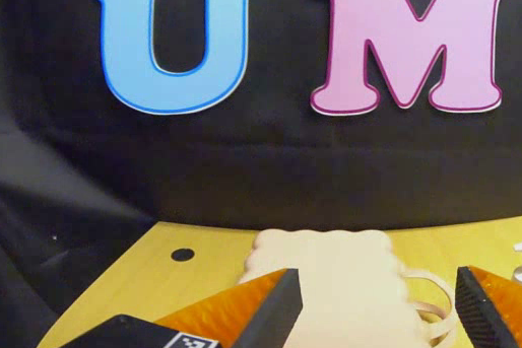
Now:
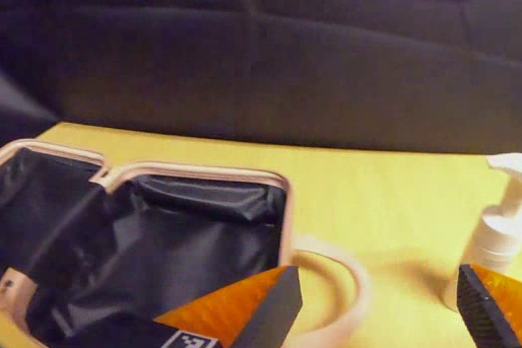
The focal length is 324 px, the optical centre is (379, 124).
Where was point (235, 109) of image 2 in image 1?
[326, 210]
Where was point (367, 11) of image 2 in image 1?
[420, 133]
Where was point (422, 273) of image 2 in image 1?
hidden
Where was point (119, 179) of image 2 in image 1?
[257, 276]
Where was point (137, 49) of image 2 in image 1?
[240, 172]
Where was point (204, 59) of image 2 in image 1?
[300, 178]
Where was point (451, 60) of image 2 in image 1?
[484, 156]
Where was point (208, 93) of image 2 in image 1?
[304, 201]
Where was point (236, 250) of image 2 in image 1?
hidden
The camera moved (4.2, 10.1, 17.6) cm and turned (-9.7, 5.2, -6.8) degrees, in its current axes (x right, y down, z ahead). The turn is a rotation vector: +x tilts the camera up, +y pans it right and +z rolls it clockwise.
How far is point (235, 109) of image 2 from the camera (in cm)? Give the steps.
Same point in image 1: (326, 210)
Lens distortion: too large to triangulate
Estimated depth ≈ 47.7 cm
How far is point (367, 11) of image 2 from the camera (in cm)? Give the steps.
Same point in image 1: (420, 133)
Lens distortion: too large to triangulate
Estimated depth ≈ 42.4 cm
